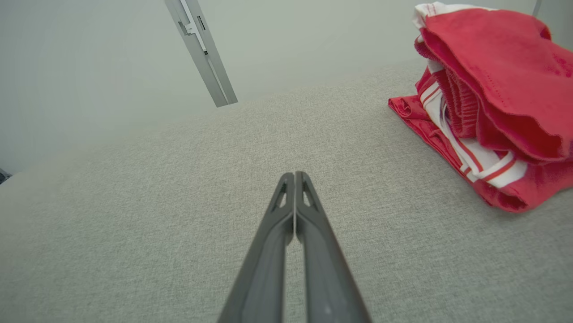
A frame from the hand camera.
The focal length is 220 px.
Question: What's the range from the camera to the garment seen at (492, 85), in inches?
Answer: 5.8 inches.

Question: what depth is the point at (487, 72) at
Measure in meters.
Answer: 0.153 meters.

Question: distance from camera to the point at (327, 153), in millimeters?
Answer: 248 millimeters.

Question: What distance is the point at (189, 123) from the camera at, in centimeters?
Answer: 40.1 centimeters.

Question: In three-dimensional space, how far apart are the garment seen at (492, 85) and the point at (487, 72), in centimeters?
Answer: 1.3 centimeters.

